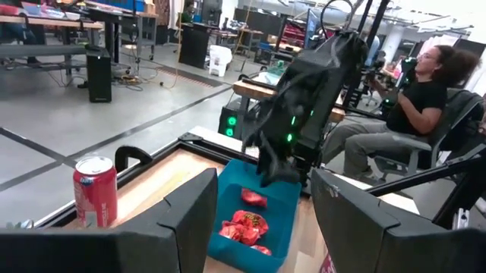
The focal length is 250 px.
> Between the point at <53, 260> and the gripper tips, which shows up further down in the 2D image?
The point at <53, 260> is further down in the 2D image.
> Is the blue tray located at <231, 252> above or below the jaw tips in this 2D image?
In the 2D image, the blue tray located at <231, 252> is below the jaw tips.
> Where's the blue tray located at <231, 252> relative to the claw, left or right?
Left!
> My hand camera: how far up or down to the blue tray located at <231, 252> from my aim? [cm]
Offset is 26.9 cm down.
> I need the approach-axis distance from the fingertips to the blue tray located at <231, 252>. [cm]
The blue tray located at <231, 252>: 22.8 cm.
